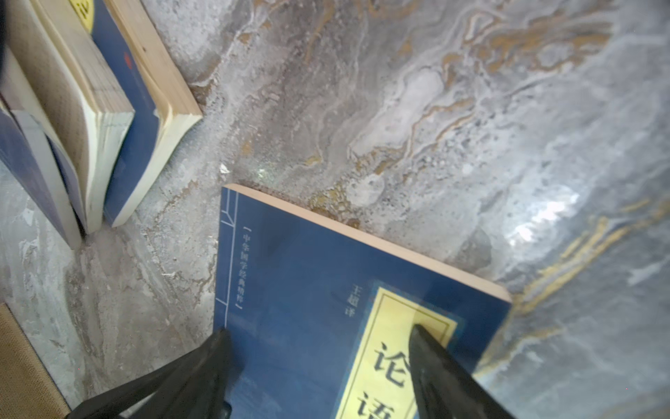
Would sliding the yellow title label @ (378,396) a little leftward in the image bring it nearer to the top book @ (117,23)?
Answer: yes
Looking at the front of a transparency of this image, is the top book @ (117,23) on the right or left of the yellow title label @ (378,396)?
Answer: left
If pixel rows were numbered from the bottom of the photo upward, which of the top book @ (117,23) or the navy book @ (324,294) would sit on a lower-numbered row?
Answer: the navy book
